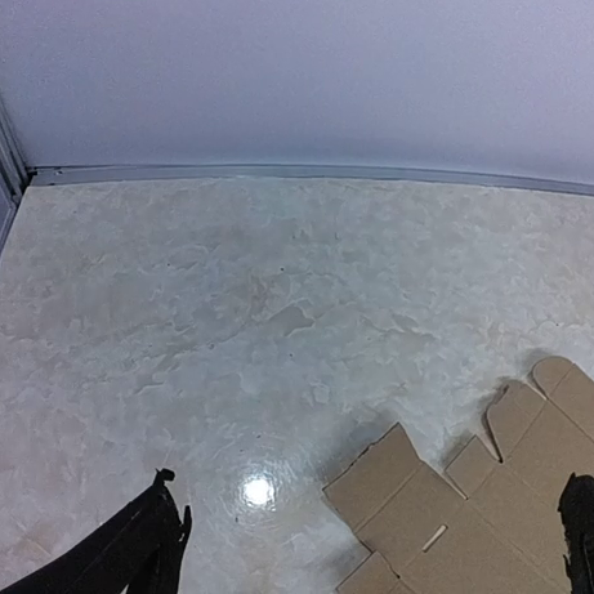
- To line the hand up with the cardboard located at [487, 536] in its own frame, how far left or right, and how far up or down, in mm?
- You'd move 107 millimeters to the right and 262 millimeters down.
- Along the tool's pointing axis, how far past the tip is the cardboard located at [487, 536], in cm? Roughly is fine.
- Something like 15 centimeters.
